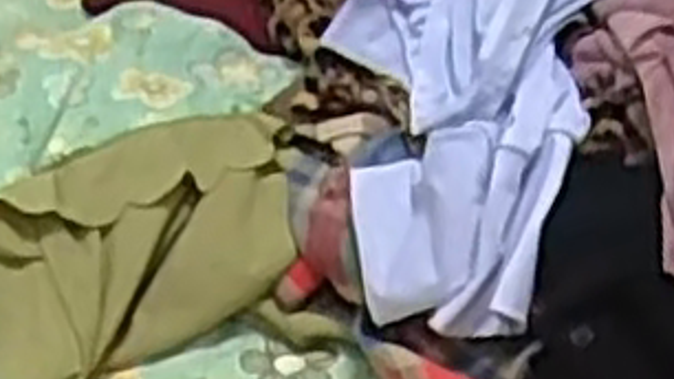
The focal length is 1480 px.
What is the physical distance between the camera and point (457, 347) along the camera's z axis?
0.798m

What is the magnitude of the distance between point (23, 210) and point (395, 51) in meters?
0.243

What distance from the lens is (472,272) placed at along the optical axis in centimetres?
77.4

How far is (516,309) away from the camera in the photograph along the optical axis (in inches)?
30.44

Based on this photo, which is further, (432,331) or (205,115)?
(205,115)

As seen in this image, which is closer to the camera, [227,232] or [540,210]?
[540,210]

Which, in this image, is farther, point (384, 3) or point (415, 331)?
point (384, 3)

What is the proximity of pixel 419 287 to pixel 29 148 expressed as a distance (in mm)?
272

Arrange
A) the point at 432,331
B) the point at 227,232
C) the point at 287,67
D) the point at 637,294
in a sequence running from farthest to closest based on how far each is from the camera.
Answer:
1. the point at 287,67
2. the point at 227,232
3. the point at 432,331
4. the point at 637,294

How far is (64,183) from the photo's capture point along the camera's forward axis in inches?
34.12

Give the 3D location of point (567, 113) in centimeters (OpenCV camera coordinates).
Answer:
(12.6, -4.2, 80.0)

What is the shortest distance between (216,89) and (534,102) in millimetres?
244

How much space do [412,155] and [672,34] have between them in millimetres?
161

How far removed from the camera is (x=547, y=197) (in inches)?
30.93

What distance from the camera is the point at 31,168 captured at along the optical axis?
2.884 feet

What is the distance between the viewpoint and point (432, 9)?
0.909 meters

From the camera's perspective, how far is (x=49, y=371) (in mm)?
800

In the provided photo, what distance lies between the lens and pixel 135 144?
35.22 inches

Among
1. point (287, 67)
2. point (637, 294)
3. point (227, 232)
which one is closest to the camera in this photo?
point (637, 294)

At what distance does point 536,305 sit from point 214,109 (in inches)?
10.85

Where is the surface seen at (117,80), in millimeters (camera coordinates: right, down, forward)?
(-139, -69, 950)

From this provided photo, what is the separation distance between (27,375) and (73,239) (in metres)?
0.089

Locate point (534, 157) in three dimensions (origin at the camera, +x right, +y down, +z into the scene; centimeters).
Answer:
(10.6, -1.7, 78.6)
